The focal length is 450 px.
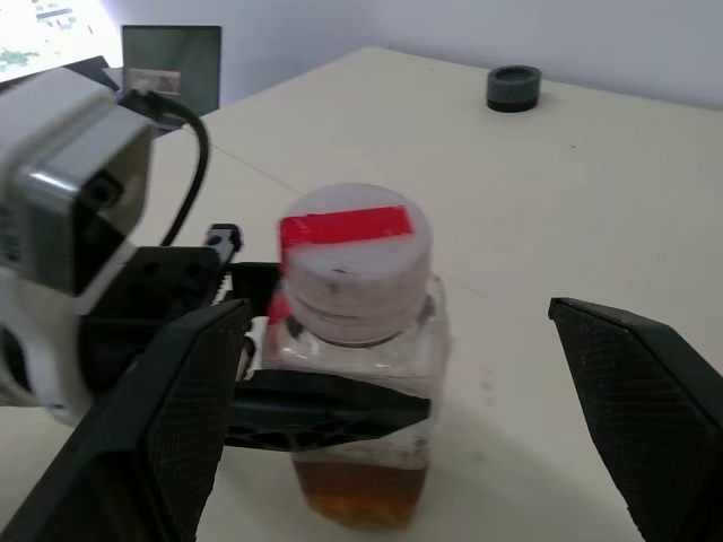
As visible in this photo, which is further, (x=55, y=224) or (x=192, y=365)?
(x=55, y=224)

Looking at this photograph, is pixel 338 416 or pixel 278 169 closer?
pixel 338 416

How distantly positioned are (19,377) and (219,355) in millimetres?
96

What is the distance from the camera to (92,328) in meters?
0.137

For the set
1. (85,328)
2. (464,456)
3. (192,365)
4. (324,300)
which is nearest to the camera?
(192,365)

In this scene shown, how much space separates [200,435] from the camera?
0.070m

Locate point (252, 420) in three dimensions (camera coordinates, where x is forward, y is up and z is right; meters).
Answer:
(0.123, -0.041, -0.029)

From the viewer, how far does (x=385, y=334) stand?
0.113m

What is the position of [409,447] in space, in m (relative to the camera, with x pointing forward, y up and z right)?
(0.145, -0.058, 0.017)

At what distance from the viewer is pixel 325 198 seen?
11.3 centimetres

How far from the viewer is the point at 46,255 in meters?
0.110

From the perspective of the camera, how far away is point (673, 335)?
7.3 centimetres

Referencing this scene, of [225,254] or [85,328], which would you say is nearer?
[85,328]

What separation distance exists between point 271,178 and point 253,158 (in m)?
0.061

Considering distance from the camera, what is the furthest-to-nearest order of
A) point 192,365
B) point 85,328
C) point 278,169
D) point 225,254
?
point 278,169 > point 225,254 > point 85,328 > point 192,365

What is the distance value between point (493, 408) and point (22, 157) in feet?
0.796

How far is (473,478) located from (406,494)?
6.1cm

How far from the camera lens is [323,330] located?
11.3 cm

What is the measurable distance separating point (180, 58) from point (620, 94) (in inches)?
31.87

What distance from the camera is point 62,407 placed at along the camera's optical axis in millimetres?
135

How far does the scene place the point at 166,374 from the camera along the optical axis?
0.065 meters

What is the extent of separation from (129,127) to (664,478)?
0.137 metres

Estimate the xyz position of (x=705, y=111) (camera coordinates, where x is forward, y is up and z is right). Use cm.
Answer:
(47.5, 17.0, 37.2)
